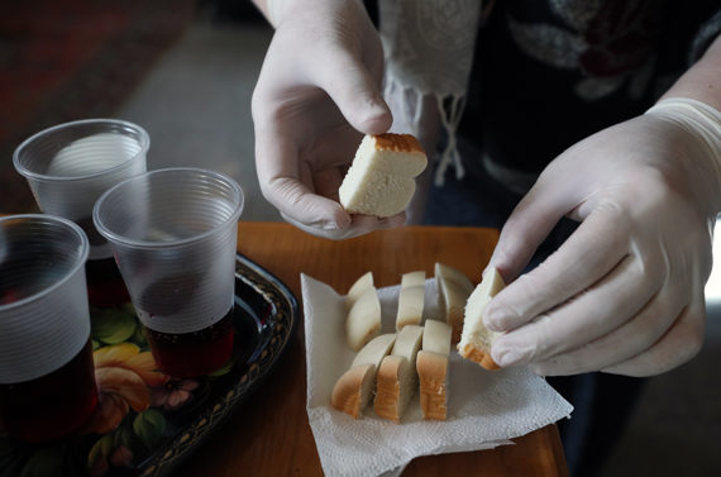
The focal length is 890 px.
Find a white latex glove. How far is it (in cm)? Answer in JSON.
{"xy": [616, 249], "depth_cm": 42.8}
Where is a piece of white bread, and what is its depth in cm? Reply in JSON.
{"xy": [474, 322], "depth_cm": 45.9}
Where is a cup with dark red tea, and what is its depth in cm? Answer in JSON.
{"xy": [178, 262], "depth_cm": 44.7}
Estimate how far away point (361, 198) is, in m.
0.474
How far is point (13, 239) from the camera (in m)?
0.446
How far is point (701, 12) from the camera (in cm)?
56.1
